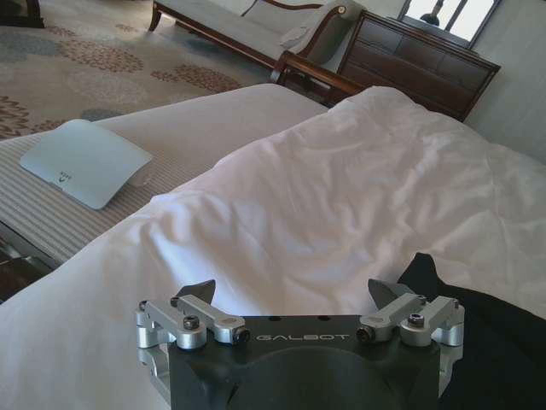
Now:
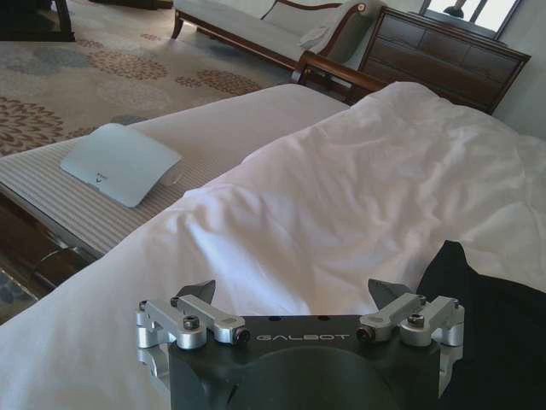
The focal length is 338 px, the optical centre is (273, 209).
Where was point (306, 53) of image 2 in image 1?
[286, 53]
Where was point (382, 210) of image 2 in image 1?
[356, 218]
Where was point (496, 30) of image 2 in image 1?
[469, 39]
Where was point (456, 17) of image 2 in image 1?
[432, 25]
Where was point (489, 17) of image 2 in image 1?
[462, 26]
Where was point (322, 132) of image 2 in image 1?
[298, 136]
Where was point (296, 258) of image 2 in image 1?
[266, 269]
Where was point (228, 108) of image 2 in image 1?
[204, 107]
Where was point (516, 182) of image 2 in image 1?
[485, 190]
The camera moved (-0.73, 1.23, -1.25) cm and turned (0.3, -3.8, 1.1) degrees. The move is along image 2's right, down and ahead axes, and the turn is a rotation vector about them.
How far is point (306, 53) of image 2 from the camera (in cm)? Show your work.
Match in image 1: (286, 53)
Lens distortion: small
Without the rotation = (286, 53) rotated by (-0.3, 3.8, -1.1) degrees = (305, 54)
Shift in x = 305 - 306 = -1 px, too small to triangulate
Estimated depth ≈ 166.7 cm
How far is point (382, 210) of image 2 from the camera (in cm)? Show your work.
Match in image 1: (356, 218)
Lens distortion: small
Without the rotation = (356, 218) rotated by (-0.3, 3.8, -1.1) degrees = (380, 218)
Shift in y = 218 - 210 = 8 px, too small to triangulate
Estimated depth ≈ 51.4 cm
